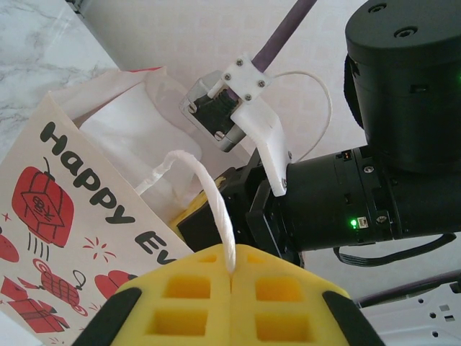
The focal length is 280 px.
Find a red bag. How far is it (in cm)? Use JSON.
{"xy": [40, 203], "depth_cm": 17.8}
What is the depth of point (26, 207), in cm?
18.5
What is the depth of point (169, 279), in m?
0.069
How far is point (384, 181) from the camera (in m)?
0.141
